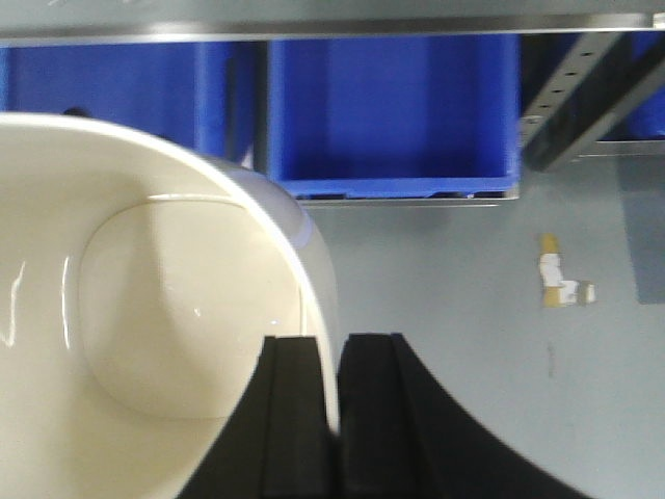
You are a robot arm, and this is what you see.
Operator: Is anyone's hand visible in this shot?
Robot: No, there's no hand in view.
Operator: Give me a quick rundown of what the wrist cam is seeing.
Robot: A pale, rounded, hollow object fills the left side, right by the dark gripper fingers at the bottom. Behind it are blue bins on a metal rack along the top, above a plain grey surface. There's a bit of yellow and white tape or labelling on the right.
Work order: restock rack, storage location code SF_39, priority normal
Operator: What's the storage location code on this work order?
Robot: SF_39
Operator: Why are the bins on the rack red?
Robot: They aren't red, they're blue.
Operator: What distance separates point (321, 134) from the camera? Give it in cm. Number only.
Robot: 91.4
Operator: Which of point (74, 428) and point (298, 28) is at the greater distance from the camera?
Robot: point (298, 28)
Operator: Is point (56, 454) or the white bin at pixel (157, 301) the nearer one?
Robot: point (56, 454)
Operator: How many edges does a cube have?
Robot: 12 edges
